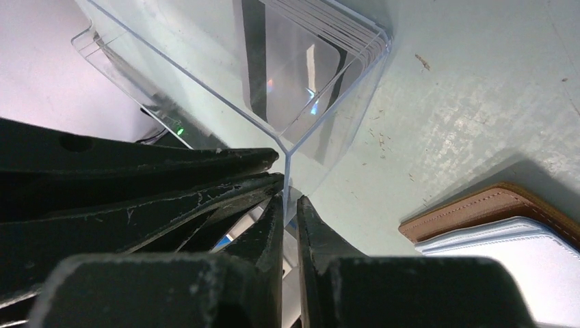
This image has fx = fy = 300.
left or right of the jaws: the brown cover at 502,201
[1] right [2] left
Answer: 1
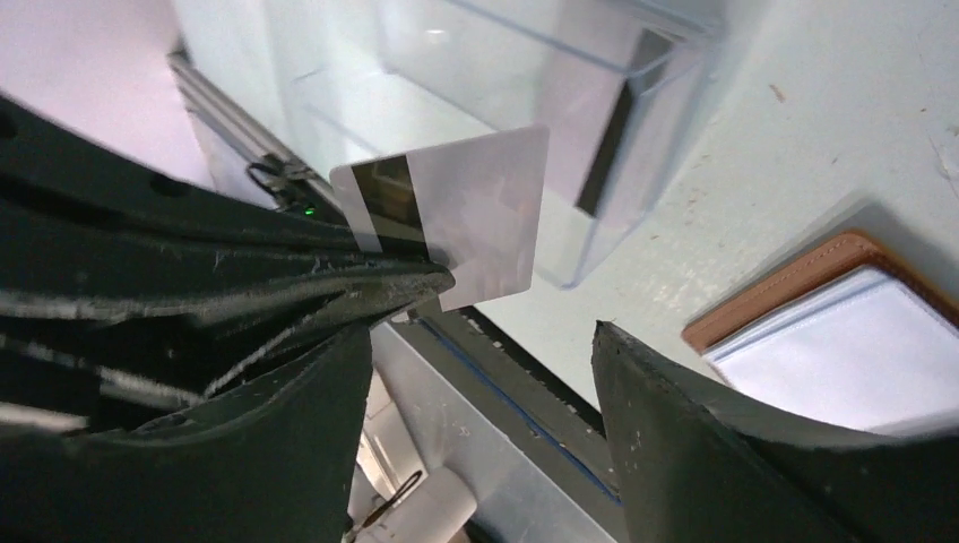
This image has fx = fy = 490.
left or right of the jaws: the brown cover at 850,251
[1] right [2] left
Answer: 1
